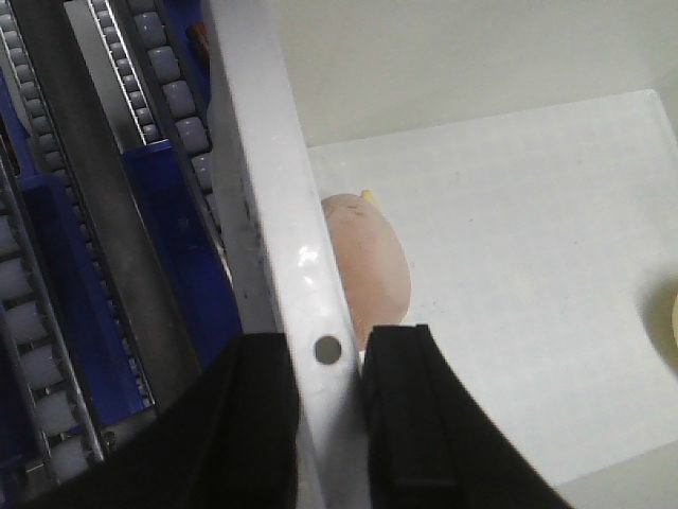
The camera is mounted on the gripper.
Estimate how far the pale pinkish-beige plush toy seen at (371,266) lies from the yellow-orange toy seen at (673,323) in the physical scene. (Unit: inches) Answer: About 10.4 in.
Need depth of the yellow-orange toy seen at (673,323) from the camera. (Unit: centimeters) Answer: About 40.0 cm.
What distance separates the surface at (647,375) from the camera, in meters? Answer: About 0.391 m.
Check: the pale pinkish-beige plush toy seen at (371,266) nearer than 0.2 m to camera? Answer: No.
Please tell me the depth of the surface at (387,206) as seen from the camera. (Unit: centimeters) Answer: About 37.3 cm.
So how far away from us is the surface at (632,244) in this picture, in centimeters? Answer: About 41.5 cm.
